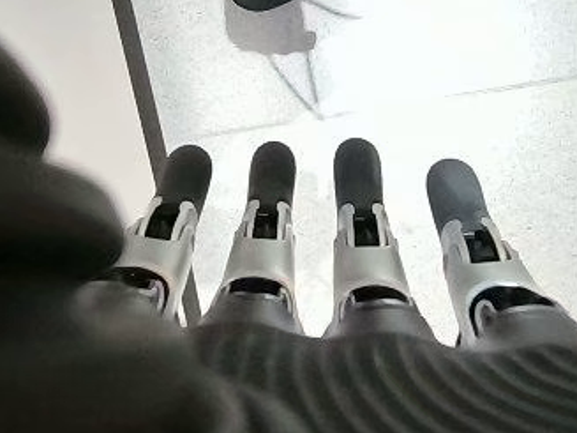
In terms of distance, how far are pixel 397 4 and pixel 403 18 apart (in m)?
0.01

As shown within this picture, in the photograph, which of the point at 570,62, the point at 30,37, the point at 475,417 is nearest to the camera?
the point at 475,417

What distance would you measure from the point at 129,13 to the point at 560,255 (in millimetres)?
532

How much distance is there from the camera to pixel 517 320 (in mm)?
83

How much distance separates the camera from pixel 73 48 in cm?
42.5

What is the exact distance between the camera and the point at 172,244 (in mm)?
106

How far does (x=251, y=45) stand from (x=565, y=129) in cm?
34.0

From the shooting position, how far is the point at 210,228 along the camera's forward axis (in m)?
0.64

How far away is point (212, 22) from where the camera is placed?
0.57 meters

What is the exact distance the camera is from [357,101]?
1.851ft

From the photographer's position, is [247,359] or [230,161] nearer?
[247,359]

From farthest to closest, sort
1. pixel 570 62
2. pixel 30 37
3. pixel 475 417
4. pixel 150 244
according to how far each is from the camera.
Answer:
pixel 570 62
pixel 30 37
pixel 150 244
pixel 475 417

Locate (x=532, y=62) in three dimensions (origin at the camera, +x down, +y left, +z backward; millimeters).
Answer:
(-155, -244, -523)

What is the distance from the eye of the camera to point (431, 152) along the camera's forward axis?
56.6cm

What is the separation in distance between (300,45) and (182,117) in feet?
0.52

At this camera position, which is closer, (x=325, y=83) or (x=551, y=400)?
(x=551, y=400)

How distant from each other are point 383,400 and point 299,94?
53.5 cm

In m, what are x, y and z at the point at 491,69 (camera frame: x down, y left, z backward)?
(-0.151, -0.207, -0.531)

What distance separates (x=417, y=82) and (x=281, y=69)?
0.482 ft

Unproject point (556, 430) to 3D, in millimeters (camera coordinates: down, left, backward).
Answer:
(23, -30, -62)

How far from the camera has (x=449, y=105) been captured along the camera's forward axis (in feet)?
1.80

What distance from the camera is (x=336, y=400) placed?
6.3 cm

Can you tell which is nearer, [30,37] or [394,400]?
[394,400]
